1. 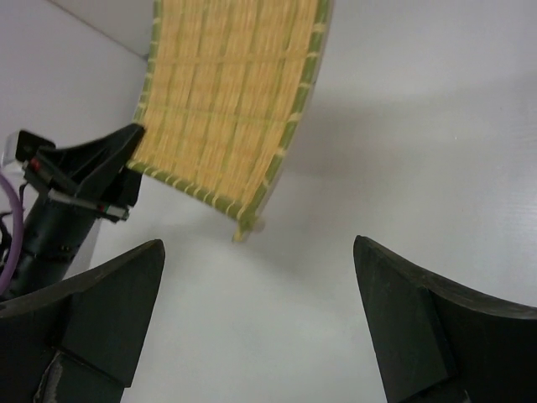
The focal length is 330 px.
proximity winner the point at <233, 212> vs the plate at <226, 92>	the point at <233, 212>
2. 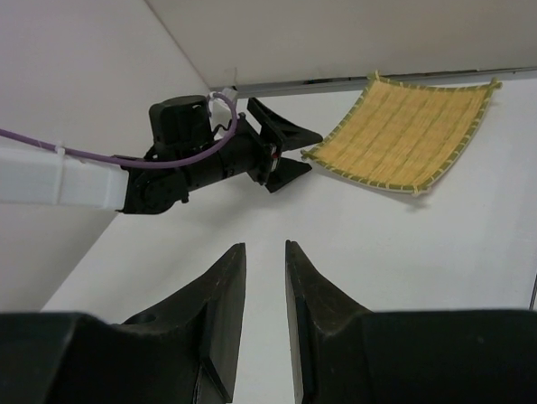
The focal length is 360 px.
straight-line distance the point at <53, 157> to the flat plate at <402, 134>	455 millimeters
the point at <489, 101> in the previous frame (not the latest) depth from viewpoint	270 millimeters
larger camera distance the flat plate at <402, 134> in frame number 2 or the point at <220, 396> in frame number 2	the flat plate at <402, 134> in frame number 2
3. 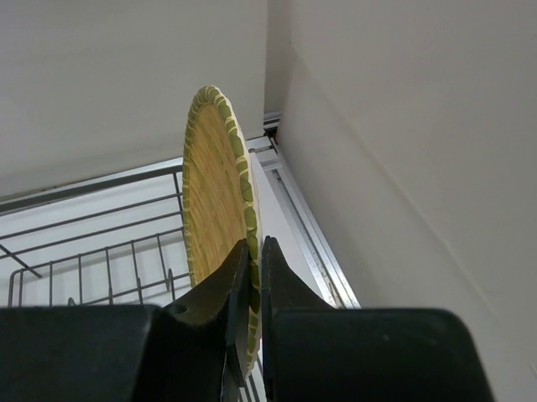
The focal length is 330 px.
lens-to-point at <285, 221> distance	453 millimeters
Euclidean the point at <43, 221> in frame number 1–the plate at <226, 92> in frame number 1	217 millimeters
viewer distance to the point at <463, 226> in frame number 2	402 millimeters
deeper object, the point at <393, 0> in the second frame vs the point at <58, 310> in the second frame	the point at <58, 310> in the second frame
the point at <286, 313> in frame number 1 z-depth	338 millimeters
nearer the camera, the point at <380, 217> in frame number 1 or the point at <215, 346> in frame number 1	the point at <380, 217> in frame number 1
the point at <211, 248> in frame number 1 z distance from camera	441 millimeters
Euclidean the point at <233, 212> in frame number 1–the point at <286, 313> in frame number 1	178 millimeters
